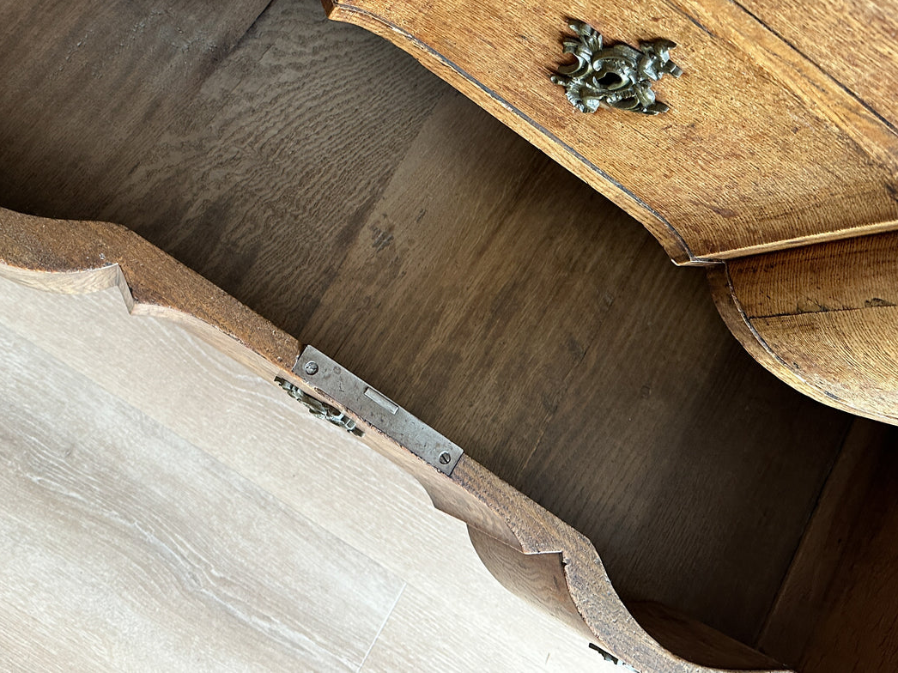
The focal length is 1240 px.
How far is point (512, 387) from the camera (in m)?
0.82
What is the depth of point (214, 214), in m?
0.80
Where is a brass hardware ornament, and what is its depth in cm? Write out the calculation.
Position in the image: (613, 71)
Opposite edges: (555, 70), (682, 74)
Apparent size = √((682 - 555)² + (74 - 70)²) = 127 px
True size ≈ 6.2 cm
Distance from the camera = focal length · true size / apparent size = 1240 · 6.2 / 127 = 60.5 cm
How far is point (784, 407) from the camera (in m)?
0.87
